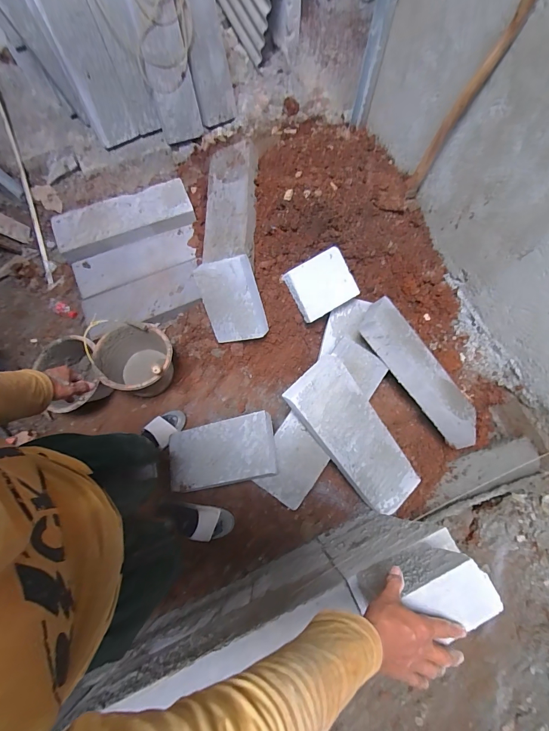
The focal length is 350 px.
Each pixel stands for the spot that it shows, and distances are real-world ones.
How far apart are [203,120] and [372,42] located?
0.900 meters

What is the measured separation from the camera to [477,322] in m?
1.374

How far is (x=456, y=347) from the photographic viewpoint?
1.387 m

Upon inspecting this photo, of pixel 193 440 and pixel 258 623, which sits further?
pixel 193 440

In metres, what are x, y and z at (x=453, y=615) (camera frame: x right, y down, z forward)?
(0.253, 0.352, 0.487)

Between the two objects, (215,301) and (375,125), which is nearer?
(215,301)

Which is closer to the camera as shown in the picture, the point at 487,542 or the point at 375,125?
the point at 487,542

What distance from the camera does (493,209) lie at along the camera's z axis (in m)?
1.142

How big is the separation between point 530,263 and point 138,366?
1418 millimetres

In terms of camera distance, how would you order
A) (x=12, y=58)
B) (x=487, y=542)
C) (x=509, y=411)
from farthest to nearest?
1. (x=12, y=58)
2. (x=509, y=411)
3. (x=487, y=542)

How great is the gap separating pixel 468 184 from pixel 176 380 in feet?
4.177

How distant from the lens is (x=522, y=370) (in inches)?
50.21

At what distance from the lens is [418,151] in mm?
1387

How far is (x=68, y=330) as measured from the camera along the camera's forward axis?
153.3 centimetres

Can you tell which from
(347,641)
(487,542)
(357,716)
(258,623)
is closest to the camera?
(347,641)

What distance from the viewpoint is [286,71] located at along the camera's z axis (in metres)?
2.029

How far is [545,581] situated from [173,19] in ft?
8.750

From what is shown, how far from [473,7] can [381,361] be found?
3.389ft

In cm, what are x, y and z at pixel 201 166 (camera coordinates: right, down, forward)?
(-37.4, -101.9, 176.9)

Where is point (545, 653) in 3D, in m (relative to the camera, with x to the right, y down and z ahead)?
(0.853, 0.907, 1.087)

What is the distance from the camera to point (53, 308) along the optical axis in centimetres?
155.4

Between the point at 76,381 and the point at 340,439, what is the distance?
0.744 meters

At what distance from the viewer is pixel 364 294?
141.9 centimetres
